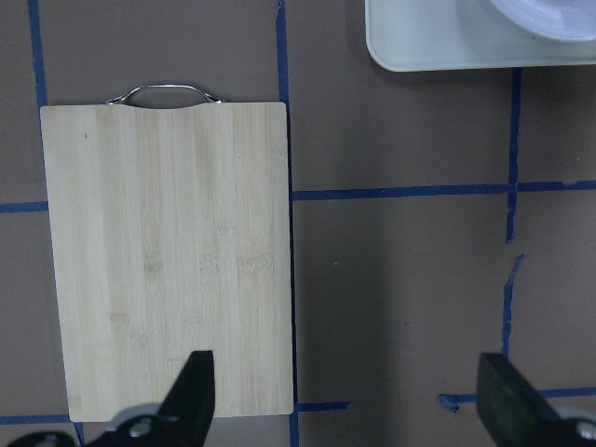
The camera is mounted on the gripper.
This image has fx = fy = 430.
What is the true 3D distance from point (126, 405) to point (329, 169)? Answer: About 13.2 inches
How far does point (575, 303) lie from the point of view of this shot? Answer: About 18.6 inches
How far back from the lens is point (329, 169)? Answer: About 17.5 inches
how far away is point (205, 318) from the camera in this shot Answer: About 17.8 inches
What depth would a depth sensor at the camera report for point (440, 94)? Answer: About 17.2 inches
depth from camera for point (234, 107) Answer: About 16.7 inches
